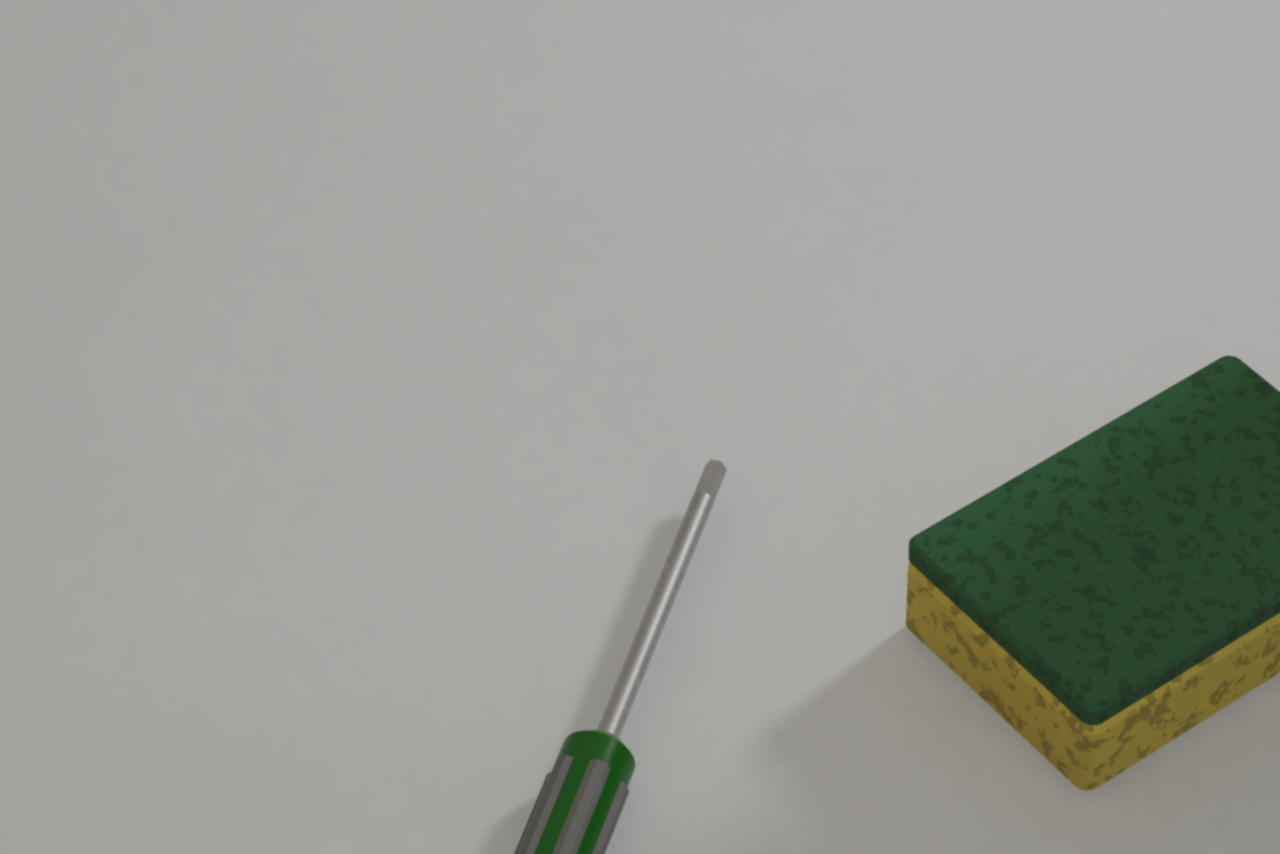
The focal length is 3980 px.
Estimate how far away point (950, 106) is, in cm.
92.3
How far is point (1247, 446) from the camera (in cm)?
80.8
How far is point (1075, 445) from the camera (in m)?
0.810
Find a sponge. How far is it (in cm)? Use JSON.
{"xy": [1118, 577], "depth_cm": 78.4}
